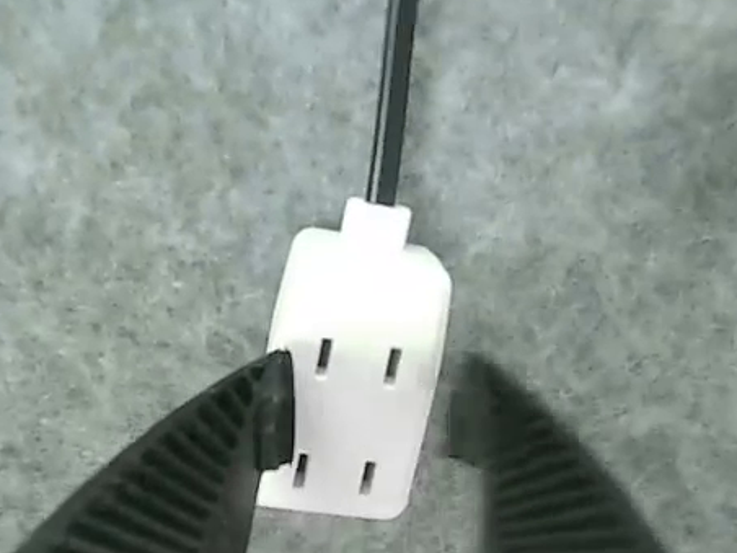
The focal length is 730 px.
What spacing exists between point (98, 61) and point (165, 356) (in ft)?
0.184

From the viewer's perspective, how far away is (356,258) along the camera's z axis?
12.7 cm

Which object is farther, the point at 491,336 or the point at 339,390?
the point at 491,336

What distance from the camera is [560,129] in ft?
0.461

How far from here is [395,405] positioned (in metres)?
0.130

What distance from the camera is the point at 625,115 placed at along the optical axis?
14.1 centimetres

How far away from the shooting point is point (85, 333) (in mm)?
141

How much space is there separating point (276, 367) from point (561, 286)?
6.1 centimetres

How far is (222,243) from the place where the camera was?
13.9cm

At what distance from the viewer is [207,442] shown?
0.106 m

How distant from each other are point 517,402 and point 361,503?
0.038 m

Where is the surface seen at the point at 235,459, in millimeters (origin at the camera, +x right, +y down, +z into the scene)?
(-19, 26, 104)

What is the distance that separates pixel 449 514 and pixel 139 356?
0.073 metres

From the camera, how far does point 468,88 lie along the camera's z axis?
137 mm

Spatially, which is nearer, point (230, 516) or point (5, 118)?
point (230, 516)

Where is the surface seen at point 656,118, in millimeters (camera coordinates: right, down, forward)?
(55, -30, 142)

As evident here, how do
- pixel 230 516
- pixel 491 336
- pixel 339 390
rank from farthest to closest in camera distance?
1. pixel 491 336
2. pixel 339 390
3. pixel 230 516

